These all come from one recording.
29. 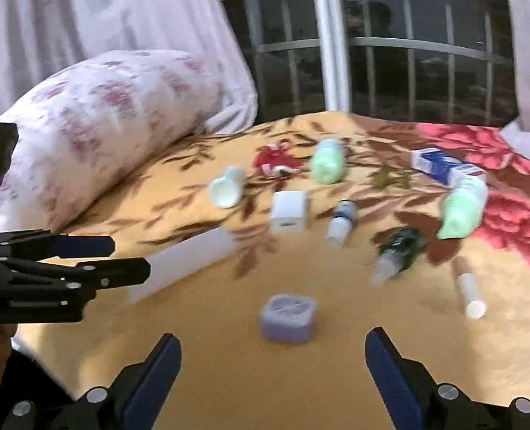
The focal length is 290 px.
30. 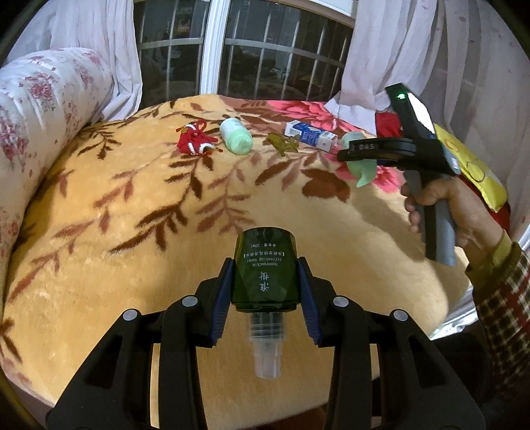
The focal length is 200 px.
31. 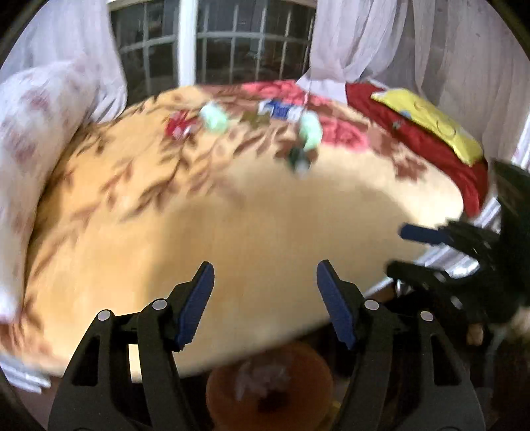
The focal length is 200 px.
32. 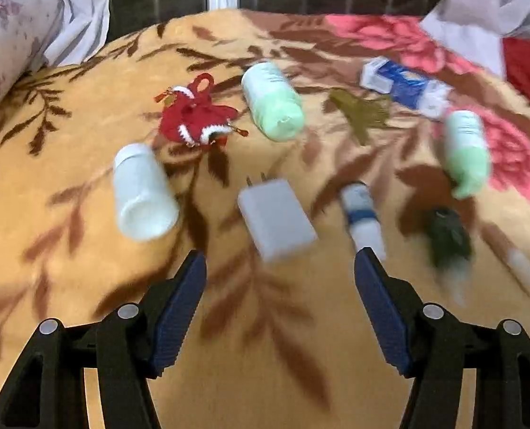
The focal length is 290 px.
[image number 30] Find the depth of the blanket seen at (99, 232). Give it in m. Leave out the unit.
0.178
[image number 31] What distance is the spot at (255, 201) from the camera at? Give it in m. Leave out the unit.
0.255
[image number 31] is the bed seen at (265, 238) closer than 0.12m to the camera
No
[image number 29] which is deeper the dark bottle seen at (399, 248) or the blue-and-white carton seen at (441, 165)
blue-and-white carton
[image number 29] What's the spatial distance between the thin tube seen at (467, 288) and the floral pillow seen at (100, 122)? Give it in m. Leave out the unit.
0.547
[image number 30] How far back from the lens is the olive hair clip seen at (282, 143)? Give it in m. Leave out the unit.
0.377
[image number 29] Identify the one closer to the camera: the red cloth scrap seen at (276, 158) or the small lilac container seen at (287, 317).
small lilac container
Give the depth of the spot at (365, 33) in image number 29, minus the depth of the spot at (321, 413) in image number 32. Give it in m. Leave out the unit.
0.501
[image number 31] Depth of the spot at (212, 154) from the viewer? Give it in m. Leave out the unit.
0.338
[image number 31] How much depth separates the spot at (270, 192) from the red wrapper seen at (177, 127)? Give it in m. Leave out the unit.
0.058
